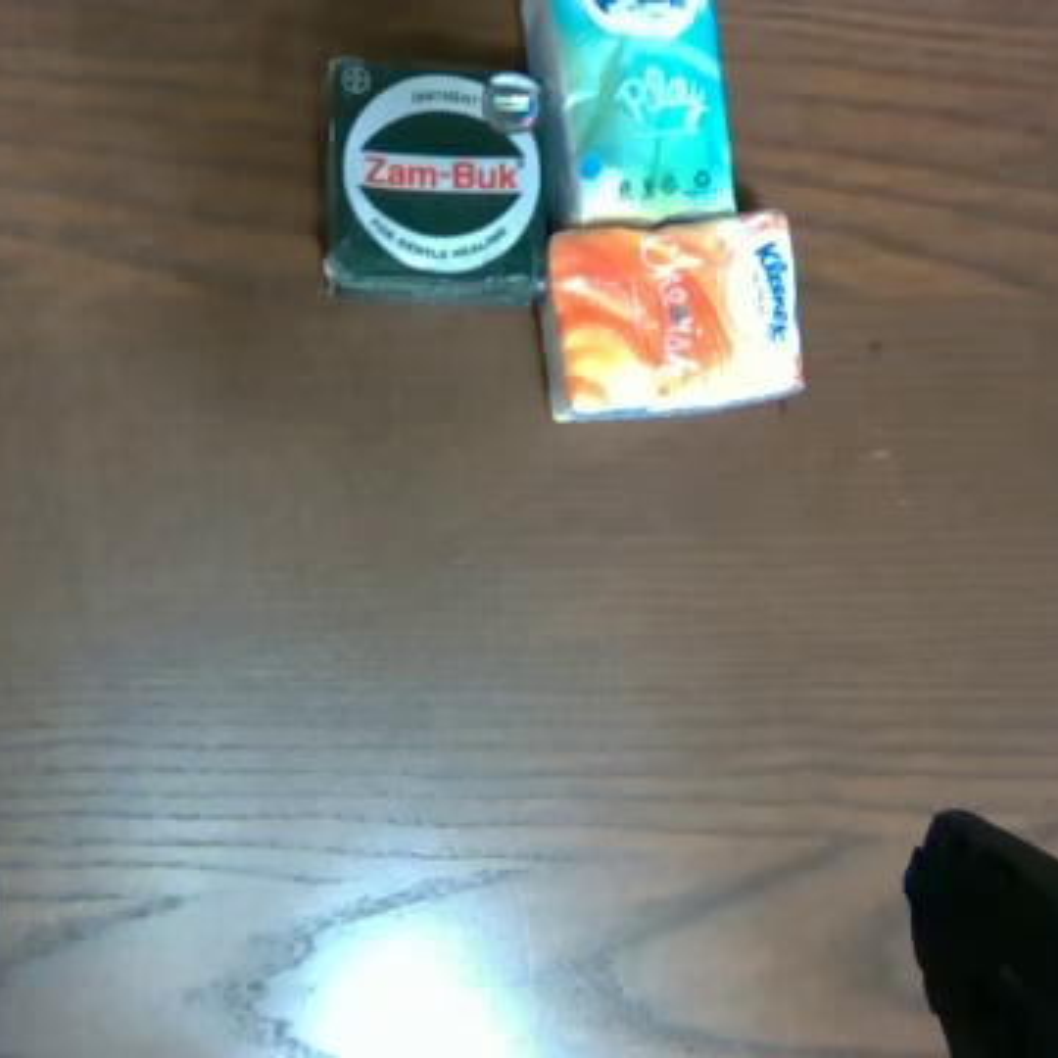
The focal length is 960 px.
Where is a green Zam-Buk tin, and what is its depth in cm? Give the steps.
Pixel: (430, 171)
Opposite edges: (436, 72), (436, 298)
Apparent size = 298 − 72 = 226 px
Actual size ≈ 6.4 cm
Distance = focal length × actual size / apparent size = 960 × 6.4 / 226 = 27.2 cm
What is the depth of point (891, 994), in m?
0.320
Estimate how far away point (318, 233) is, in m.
0.290
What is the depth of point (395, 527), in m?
0.295
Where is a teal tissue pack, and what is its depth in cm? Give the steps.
Pixel: (621, 54)
Opposite edges: (544, 117), (725, 97)
Apparent size = √((725 − 544)² + (117 − 97)²) = 182 px
Actual size ≈ 5.2 cm
Distance = focal length × actual size / apparent size = 960 × 5.2 / 182 = 27.4 cm
